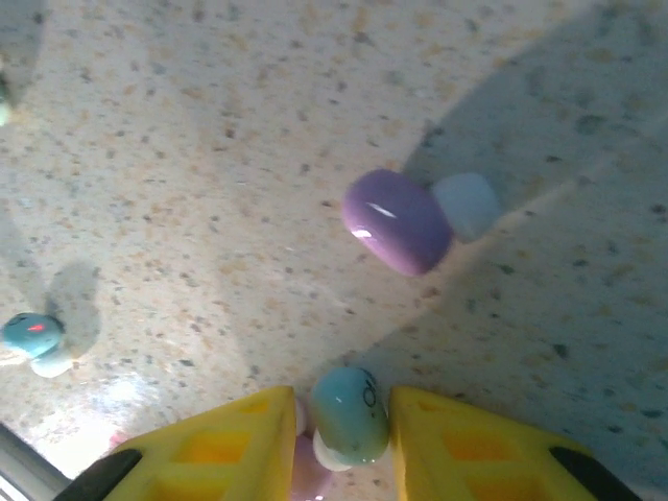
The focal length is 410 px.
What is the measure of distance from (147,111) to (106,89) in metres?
0.02

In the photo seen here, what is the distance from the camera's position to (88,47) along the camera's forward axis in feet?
0.37

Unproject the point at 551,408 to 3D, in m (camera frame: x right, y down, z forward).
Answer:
(0.042, 0.030, 0.078)

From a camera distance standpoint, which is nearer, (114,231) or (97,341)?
(114,231)

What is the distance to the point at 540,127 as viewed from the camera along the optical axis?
68 millimetres

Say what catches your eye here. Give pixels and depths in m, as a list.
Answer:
- earbud (350, 414): 0.089 m

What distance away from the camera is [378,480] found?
10.3 cm

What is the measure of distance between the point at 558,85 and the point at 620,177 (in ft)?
0.06

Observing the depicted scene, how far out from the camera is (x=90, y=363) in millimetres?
153

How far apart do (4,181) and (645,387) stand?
0.20 metres

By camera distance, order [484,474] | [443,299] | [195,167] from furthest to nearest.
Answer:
[195,167], [443,299], [484,474]

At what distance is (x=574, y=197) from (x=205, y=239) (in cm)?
8.6

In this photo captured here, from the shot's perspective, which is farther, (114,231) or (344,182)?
(114,231)

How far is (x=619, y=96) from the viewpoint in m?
0.06

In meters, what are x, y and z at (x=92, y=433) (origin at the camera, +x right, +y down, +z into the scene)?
(-0.100, 0.074, 0.167)

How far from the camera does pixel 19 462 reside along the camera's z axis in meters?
0.21

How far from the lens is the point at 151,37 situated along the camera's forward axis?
3.97 inches

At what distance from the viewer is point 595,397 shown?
74mm
